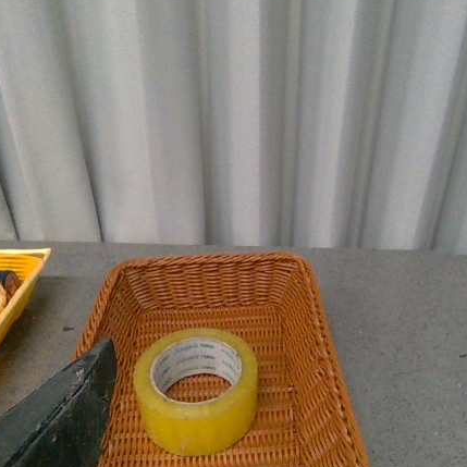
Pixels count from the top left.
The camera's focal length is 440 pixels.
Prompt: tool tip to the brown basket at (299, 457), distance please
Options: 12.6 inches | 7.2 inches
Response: 12.6 inches

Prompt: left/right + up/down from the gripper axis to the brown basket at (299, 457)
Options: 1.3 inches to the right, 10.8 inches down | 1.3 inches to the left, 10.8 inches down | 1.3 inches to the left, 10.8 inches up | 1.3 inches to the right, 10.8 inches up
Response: 1.3 inches to the right, 10.8 inches down

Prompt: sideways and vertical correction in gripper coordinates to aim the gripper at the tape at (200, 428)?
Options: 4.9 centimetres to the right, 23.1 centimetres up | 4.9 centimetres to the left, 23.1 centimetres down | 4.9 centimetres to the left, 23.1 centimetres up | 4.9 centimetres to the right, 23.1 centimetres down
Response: 4.9 centimetres to the left, 23.1 centimetres down

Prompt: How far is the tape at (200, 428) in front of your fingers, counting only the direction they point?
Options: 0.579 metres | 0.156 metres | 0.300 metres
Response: 0.156 metres

